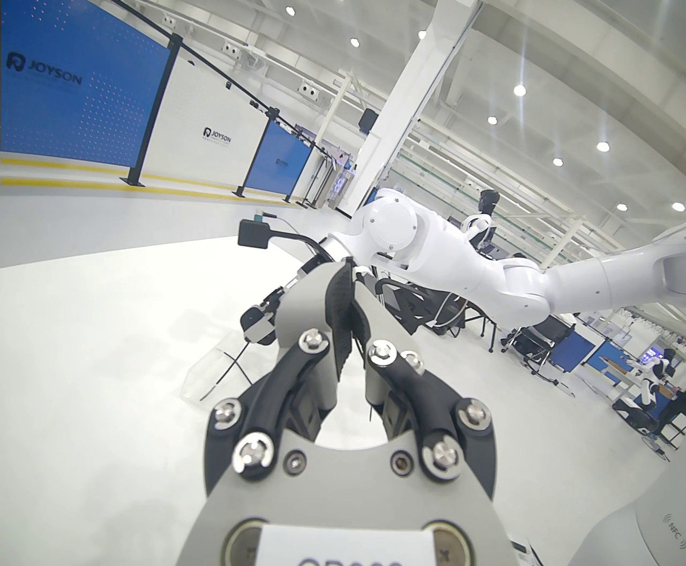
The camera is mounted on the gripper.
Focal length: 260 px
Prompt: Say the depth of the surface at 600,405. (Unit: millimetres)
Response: 3383

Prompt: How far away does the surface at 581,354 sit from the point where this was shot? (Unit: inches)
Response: 149.3

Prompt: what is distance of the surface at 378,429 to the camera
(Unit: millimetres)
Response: 395

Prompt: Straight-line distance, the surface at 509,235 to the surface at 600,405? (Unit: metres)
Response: 3.225

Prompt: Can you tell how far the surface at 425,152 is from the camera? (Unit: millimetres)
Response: 5164

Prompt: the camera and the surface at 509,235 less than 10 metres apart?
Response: Yes.

